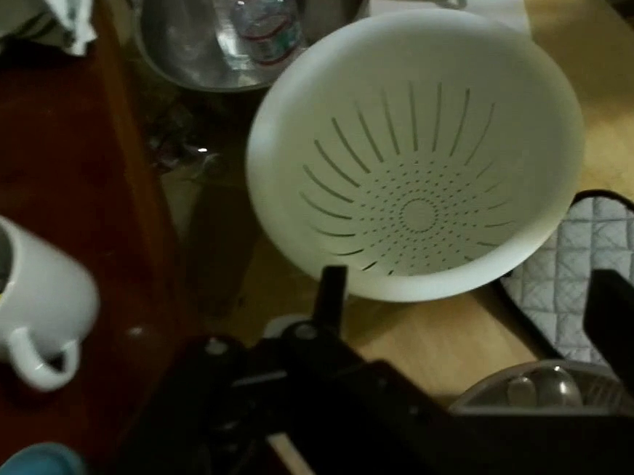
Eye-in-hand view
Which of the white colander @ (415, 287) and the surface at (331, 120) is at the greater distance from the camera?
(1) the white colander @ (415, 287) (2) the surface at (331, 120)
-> (2) the surface at (331, 120)
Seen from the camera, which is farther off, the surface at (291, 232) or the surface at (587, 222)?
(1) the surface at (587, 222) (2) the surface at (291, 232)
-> (1) the surface at (587, 222)
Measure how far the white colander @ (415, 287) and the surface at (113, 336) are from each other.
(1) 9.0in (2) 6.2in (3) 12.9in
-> (1) 9.0in
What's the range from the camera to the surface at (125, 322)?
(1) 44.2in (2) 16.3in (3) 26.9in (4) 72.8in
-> (2) 16.3in
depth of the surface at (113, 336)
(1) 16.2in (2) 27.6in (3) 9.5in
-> (1) 16.2in
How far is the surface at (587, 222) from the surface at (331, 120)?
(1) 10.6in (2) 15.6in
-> (1) 10.6in
